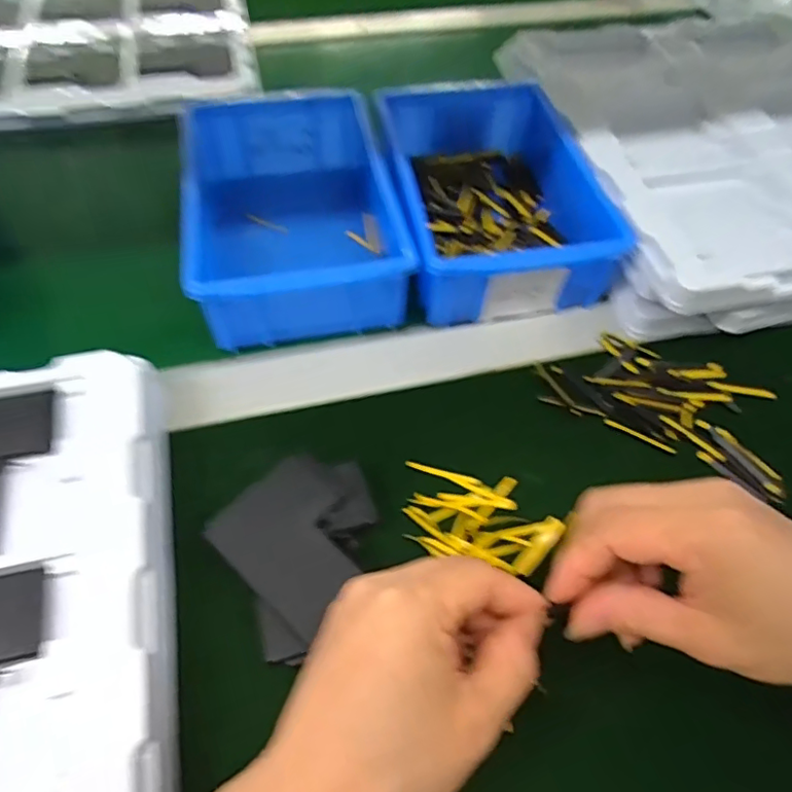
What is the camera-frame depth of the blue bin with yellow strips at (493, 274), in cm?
44.0
